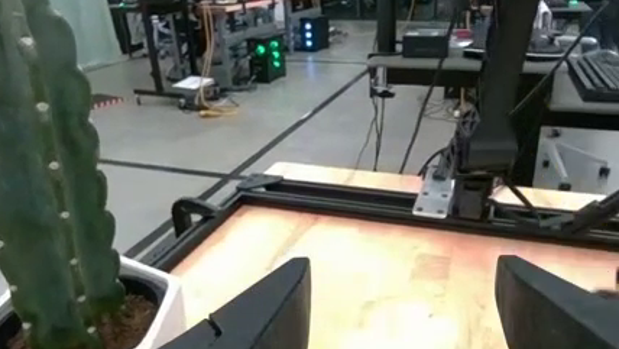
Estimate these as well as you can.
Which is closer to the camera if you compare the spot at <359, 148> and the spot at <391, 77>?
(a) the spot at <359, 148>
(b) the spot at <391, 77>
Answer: b
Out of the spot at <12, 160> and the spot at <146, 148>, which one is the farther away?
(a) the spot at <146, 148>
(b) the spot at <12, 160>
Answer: a
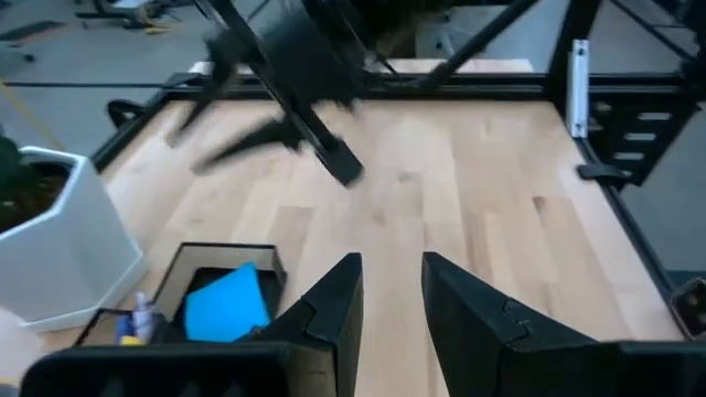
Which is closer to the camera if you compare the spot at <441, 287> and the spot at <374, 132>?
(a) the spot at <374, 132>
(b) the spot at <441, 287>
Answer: b
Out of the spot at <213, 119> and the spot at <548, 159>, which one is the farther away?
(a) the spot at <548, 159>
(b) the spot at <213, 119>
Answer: b
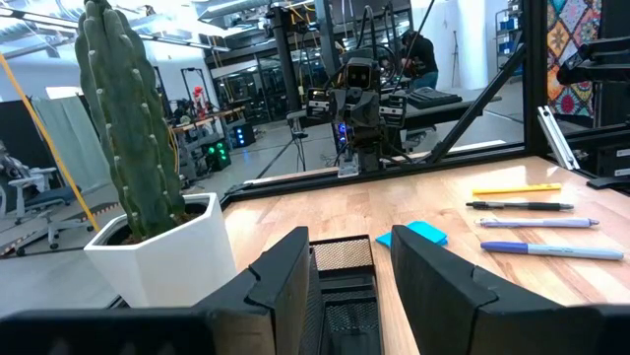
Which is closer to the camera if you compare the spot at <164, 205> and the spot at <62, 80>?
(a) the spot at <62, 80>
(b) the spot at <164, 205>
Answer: b
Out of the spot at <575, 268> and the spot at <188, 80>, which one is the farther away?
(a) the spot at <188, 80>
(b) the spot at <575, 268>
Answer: a
